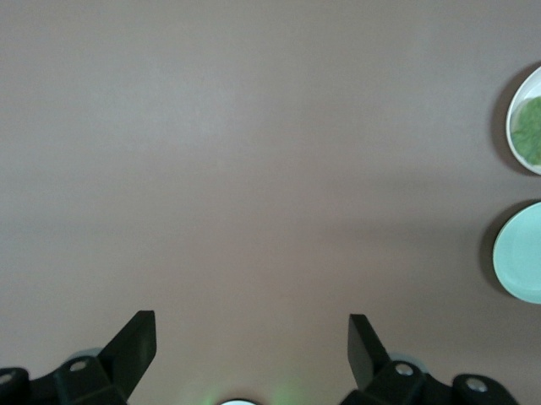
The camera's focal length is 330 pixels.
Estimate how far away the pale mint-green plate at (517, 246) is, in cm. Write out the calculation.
Actual size: about 16.0 cm
Opposite edges: (516, 213), (516, 297)
Apparent size = 297 - 213 = 84 px
Distance = focal length * actual size / apparent size = 330 * 16.0 / 84 = 62.9 cm
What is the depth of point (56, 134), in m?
0.620
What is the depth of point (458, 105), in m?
0.568
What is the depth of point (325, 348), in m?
0.679
